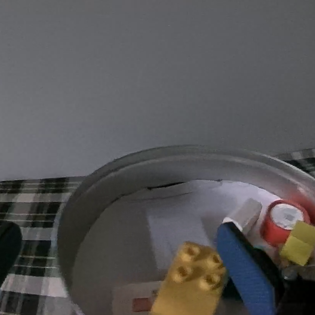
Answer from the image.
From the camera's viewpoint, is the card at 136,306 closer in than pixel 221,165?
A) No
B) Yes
B) Yes
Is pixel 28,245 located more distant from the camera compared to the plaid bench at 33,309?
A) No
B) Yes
B) Yes
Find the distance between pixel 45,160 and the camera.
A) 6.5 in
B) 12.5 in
B) 12.5 in
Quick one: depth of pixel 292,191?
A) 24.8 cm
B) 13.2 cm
A) 24.8 cm
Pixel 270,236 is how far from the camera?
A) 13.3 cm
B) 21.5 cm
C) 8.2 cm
B) 21.5 cm
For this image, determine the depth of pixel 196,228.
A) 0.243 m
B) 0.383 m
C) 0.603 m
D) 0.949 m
A) 0.243 m
